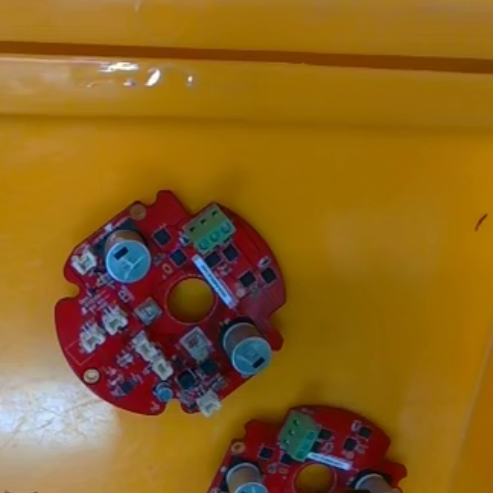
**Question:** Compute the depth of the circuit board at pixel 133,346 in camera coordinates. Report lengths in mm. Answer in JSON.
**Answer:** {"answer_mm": 237}

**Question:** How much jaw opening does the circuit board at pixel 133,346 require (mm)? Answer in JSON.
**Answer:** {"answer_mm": 90}

